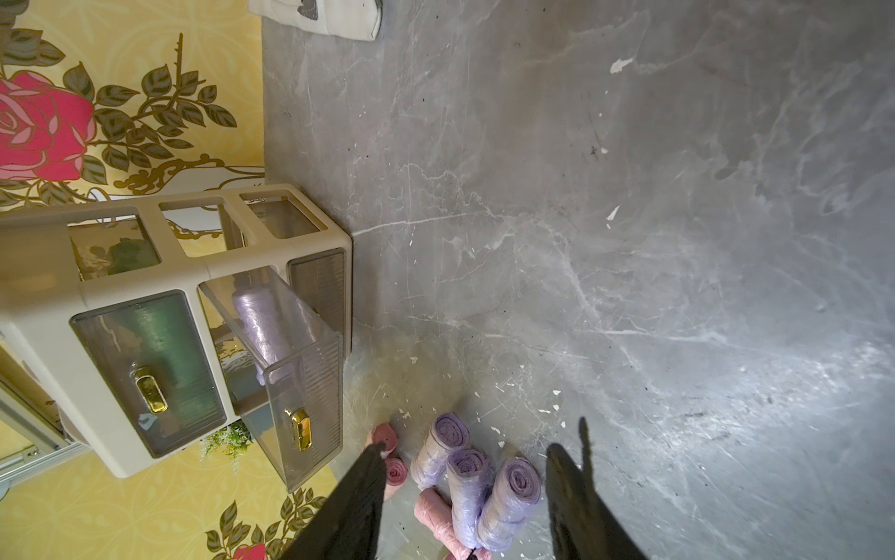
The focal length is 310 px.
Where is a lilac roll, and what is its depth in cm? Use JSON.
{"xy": [508, 510], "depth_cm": 26.1}
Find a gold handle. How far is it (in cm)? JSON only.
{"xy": [147, 388], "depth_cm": 28.3}
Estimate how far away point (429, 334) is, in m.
0.329
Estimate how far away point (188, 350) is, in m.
0.300
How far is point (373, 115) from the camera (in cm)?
29.2
